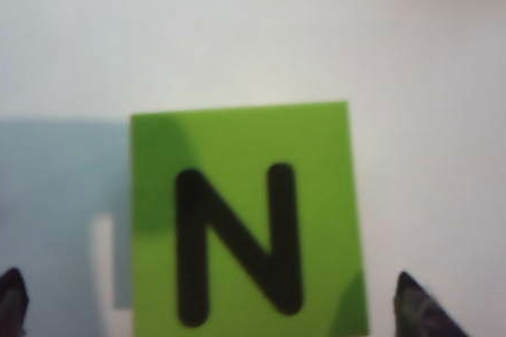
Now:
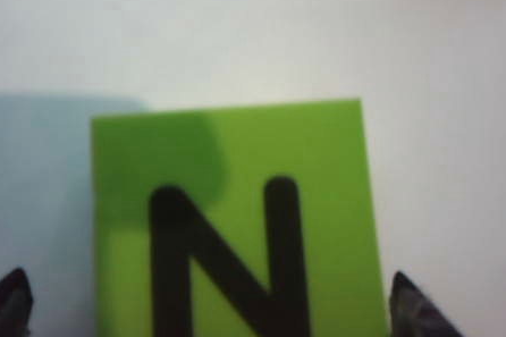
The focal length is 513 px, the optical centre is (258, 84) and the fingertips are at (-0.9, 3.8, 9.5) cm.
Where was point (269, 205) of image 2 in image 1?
[271, 187]
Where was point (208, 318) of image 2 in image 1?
[221, 273]
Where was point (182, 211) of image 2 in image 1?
[200, 191]
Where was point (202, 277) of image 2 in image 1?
[216, 241]
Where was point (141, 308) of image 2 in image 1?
[167, 266]
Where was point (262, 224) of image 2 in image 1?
[265, 201]
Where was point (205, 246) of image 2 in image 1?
[219, 217]
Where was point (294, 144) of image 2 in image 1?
[292, 138]
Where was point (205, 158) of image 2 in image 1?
[220, 148]
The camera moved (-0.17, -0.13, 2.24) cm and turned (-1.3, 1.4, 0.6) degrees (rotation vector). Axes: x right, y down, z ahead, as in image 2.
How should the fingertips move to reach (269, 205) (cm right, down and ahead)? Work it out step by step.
Same point in image 1: (271, 187)
Lens distortion: small
Corrected for the turn = (271, 187) rotated by (1.3, -1.4, -0.6) degrees = (259, 175)
Disparity in y = 175 - 205 = -30 px
Pixels from centre = 175 - 84 = 91 px
Depth = (focal length * move down - pixels from centre * move ahead) / disparity = (513 * (-0.13) - 91 * 2.24) / (-30) = (-66.69 - 203.84) / (-30) = -270.53 / (-30) = 9.0 cm
Right of the camera = (x - centre x) * depth / focal length = (269 - 258) * 9.0 / 513 = 0.2 cm
Down from the camera = (y - centre y) * depth / focal length = (205 - 84) * 9.0 / 513 = 2.1 cm
Offset = (right, down, depth) - fingertips = (0.2, 2.1, 9.0) - (-0.9, 3.8, 9.5) = (1.1, -1.7, -0.5) cm
Between the fingers? maybe
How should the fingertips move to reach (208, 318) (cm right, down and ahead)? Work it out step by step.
Same point in image 1: (221, 273)
Lens distortion: small
Corrected for the turn = (221, 273) rotated by (1.3, -1.4, -0.6) degrees = (211, 261)
Disparity in y = 261 - 318 = -57 px
Pixels from centre = 261 - 84 = 177 px
Depth = (focal length * move down - pixels from centre * move ahead) / disparity = (513 * (-0.13) - 177 * 2.24) / (-57) = (-66.69 - 396.48) / (-57) = -463.17 / (-57) = 8.1 cm
Right of the camera = (x - centre x) * depth / focal length = (208 - 258) * 8.1 / 513 = -0.8 cm
Down from the camera = (y - centre y) * depth / focal length = (318 - 84) * 8.1 / 513 = 3.7 cm
Offset = (right, down, depth) - fingertips = (-0.8, 3.7, 8.1) - (-0.9, 3.8, 9.5) = (0.1, -0.1, -1.4) cm
Between the fingers? yes
